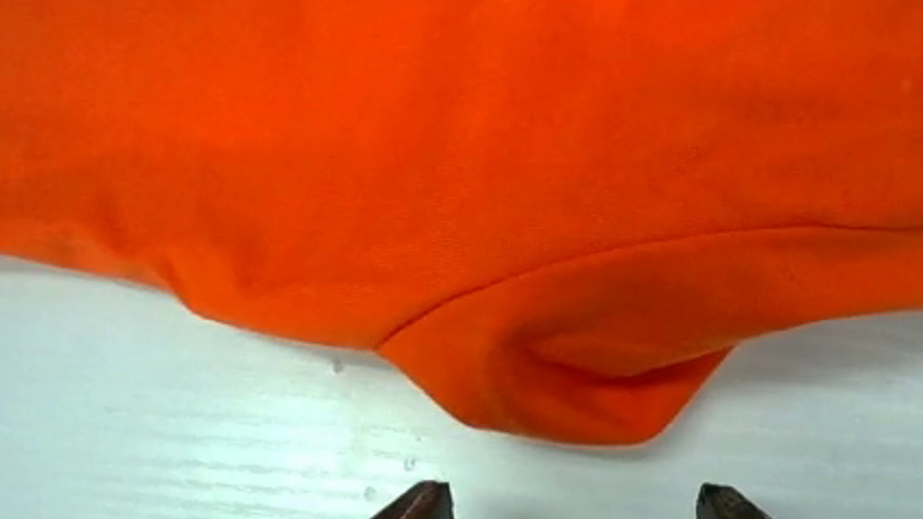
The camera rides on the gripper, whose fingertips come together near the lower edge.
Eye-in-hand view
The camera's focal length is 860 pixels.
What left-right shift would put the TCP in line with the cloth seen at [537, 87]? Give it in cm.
0.6 cm left.

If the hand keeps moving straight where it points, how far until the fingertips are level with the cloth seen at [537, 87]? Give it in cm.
4.9 cm.

